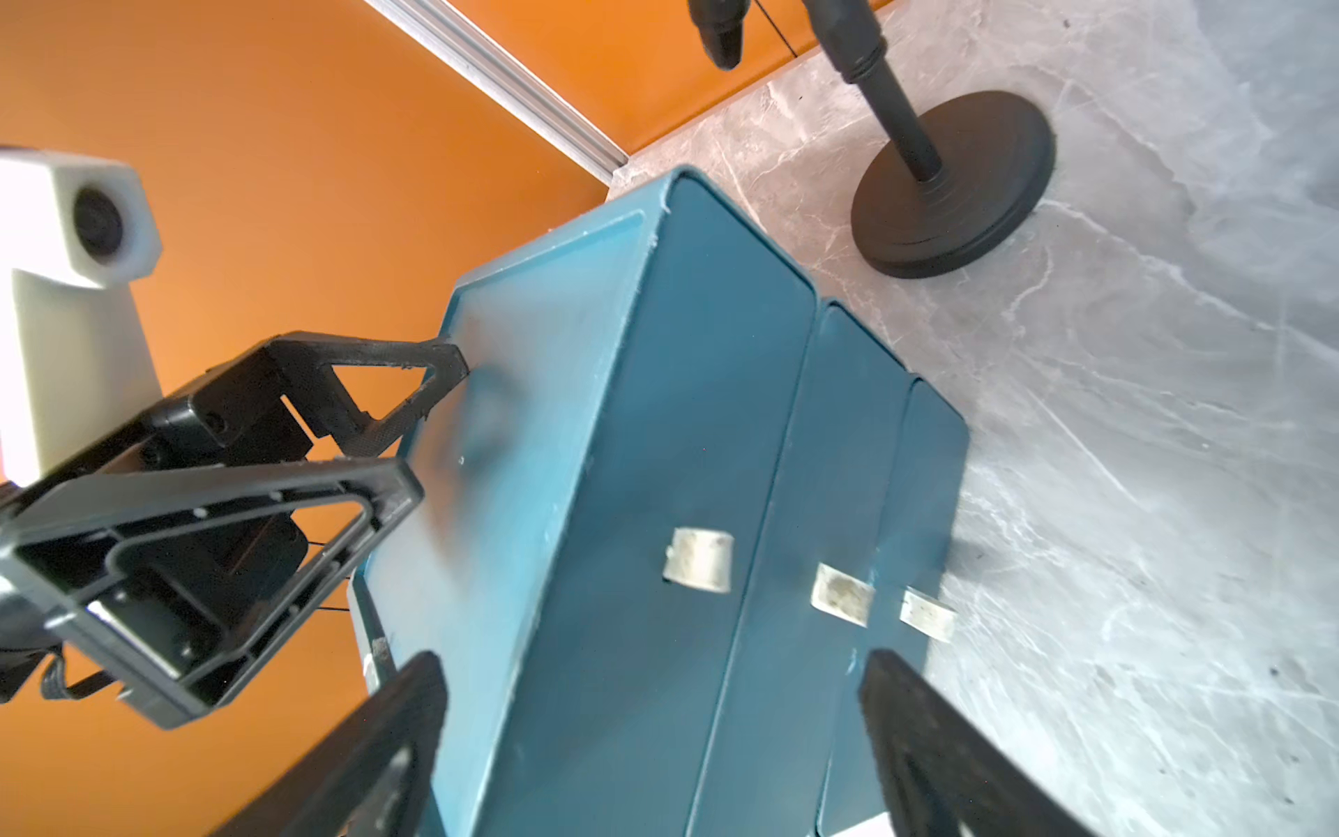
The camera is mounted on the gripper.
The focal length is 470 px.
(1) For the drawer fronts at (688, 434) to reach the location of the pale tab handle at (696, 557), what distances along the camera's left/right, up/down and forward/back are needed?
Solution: right: 0.2 cm / down: 3.0 cm / back: 0.7 cm
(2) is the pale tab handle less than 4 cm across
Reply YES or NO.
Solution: YES
